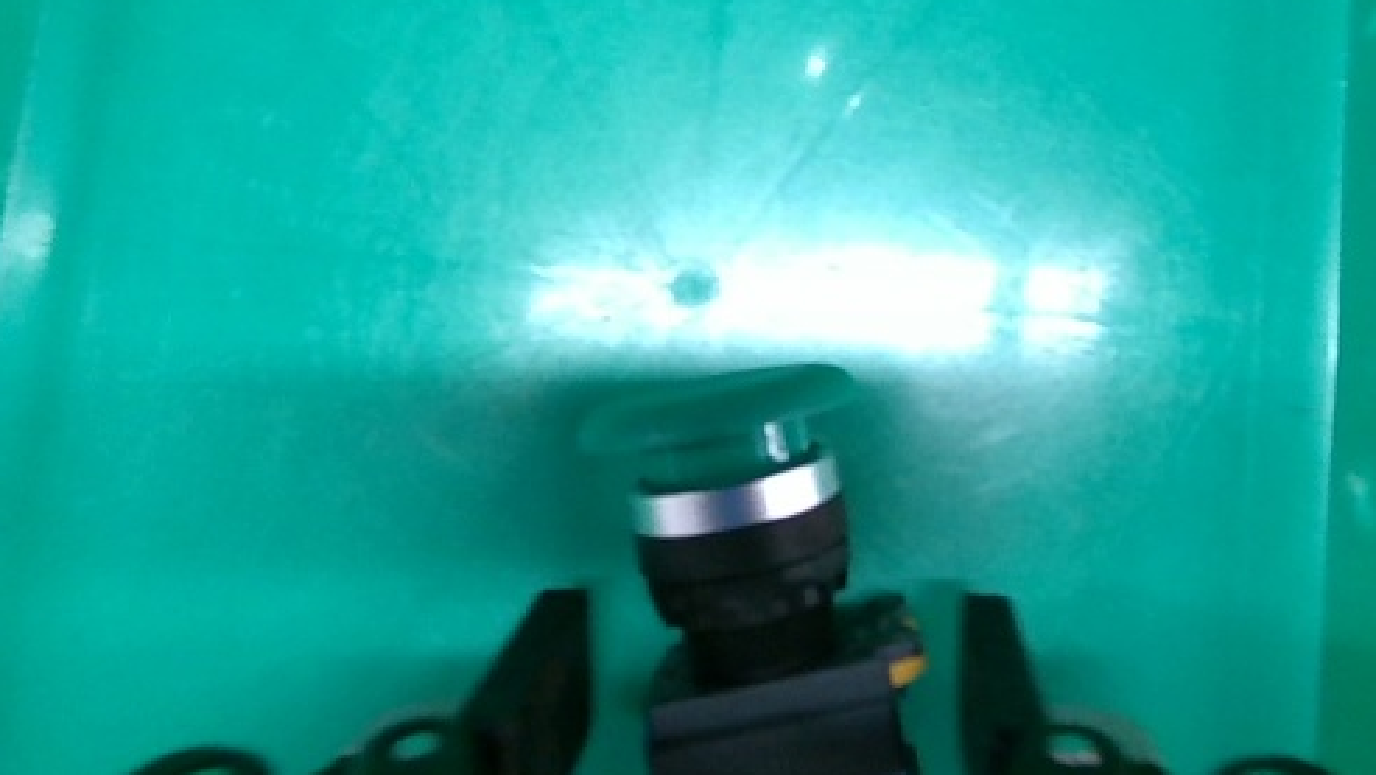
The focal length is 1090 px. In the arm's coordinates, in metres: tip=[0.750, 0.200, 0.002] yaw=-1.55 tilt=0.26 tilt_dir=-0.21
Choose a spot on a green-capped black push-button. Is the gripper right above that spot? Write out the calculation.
Green-capped black push-button: pixel (748, 563)
Spot straight below the gripper: (780, 653)
Error right in the picture ~ -0.004 m
Error up in the picture ~ 0.017 m
Picture right, in the arm's axes = (cos(yaw), sin(yaw)) = (cos(-1.55), sin(-1.55)) = (0.021, -1.000)
Picture up, in the arm's axes = (-sin(yaw), cos(yaw)) = (1.000, 0.021)
Move = error right * picture right + error up * picture up = -0.004 * (0.021, -1.000) + 0.017 * (1.000, 0.021) = (0.017, 0.004) m
New position = tip + move = (0.750, 0.200) + (0.017, 0.004) = (0.767, 0.204) m
Length of the move = sqrt(0.017**2 + 0.004**2) = 0.017 m
Lined up (within 0.02 m)? 0.017 < 0.02, so yes
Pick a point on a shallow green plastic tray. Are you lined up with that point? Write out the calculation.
Shallow green plastic tray: pixel (286, 4)
Spot straight below the gripper: (780, 653)
Error right in the picture ~ -0.078 m
Error up in the picture ~ 0.103 m
Picture right, in the arm's axes = (cos(yaw), sin(yaw)) = (cos(-1.55), sin(-1.55)) = (0.021, -1.000)
Picture up, in the arm's axes = (-sin(yaw), cos(yaw)) = (1.000, 0.021)
Move = error right * picture right + error up * picture up = -0.078 * (0.021, -1.000) + 0.103 * (1.000, 0.021) = (0.101, 0.080) m
New position = tip + move = (0.750, 0.200) + (0.101, 0.080) = (0.851, 0.280) m
Length of the move = sqrt(0.101**2 + 0.080**2) = 0.129 m
Lined up (within 0.02 m)? 0.129 >= 0.02, so no
